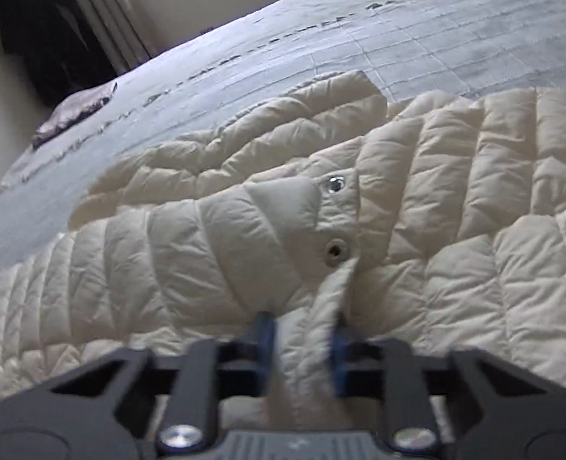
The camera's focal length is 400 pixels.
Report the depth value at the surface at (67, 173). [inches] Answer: 26.3 in
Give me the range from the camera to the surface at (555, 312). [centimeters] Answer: 11.6 cm
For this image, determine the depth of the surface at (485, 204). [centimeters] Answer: 16.5 cm
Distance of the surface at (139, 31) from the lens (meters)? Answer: 2.044 m
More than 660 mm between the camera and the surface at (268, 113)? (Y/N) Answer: N
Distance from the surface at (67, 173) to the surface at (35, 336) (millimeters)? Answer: 557 mm
